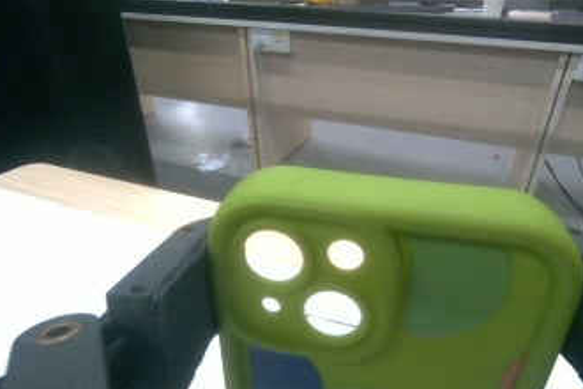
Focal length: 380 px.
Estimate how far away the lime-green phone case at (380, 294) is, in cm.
8.1
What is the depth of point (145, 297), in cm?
6.5
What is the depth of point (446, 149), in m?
2.243
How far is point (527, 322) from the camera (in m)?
0.080
